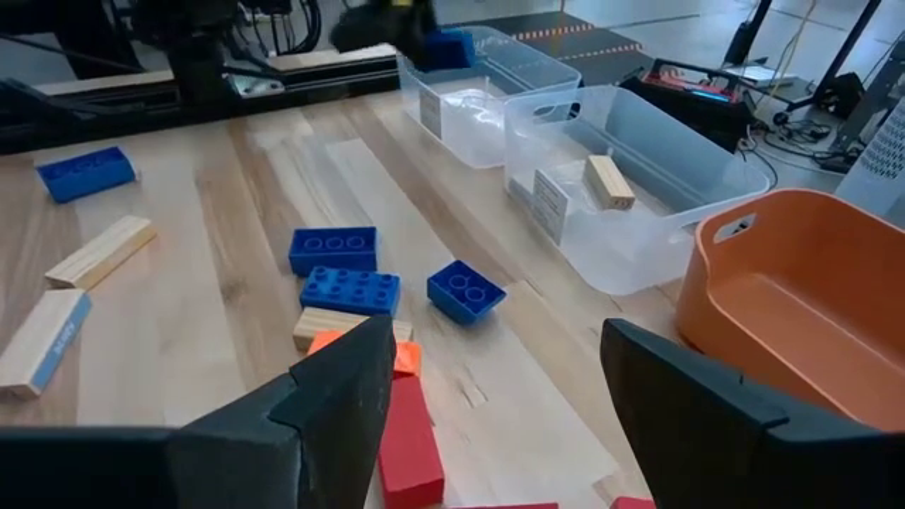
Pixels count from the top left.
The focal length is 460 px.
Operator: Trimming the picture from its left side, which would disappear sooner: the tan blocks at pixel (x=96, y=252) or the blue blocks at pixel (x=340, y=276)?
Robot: The tan blocks
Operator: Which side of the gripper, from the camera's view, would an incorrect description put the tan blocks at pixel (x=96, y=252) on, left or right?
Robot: Right
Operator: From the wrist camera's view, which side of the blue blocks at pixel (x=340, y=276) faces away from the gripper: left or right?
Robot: Left
